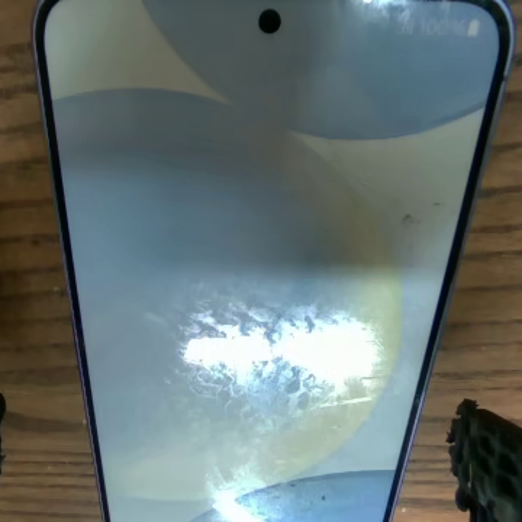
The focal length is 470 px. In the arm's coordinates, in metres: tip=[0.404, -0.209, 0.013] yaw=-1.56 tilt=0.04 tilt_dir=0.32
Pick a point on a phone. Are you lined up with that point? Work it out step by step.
Phone: pixel (270, 125)
Going straight down, the gripper lands at: (231, 397)
Error right in the picture: about 0.006 m
Error up in the picture: about 0.059 m
Picture right, in the arm's axes = (cos(yaw), sin(yaw)) = (cos(-1.56), sin(-1.56)) = (0.011, -1.000)
Picture up, in the arm's axes = (-sin(yaw), cos(yaw)) = (1.000, 0.011)
Move = error right * picture right + error up * picture up = 0.006 * (0.011, -1.000) + 0.059 * (1.000, 0.011) = (0.059, -0.005) m
Target = tip + move = (0.404, -0.209) + (0.059, -0.005) = (0.463, -0.214) m
Length of the move = sqrt(0.059^2 + (-0.005)^2) = 0.059 m
Lined up (within 0.02 m)? 0.059 >= 0.02, so no
